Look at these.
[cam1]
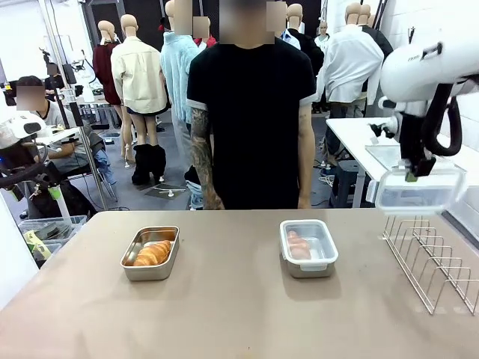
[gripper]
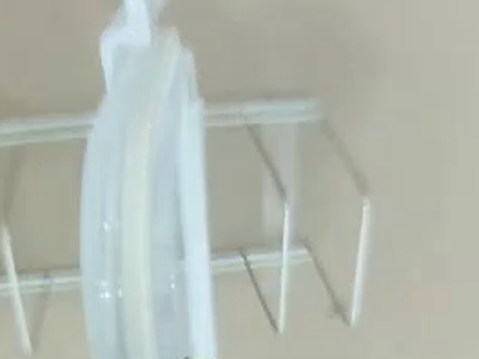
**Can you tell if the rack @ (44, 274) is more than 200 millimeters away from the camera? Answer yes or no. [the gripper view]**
Yes

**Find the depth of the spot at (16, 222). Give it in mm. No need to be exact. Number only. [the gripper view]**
346

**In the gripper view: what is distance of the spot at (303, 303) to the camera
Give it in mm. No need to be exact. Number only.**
398

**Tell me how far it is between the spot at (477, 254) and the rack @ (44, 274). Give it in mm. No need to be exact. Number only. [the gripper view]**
267

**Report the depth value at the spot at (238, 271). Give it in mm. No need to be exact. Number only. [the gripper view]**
380

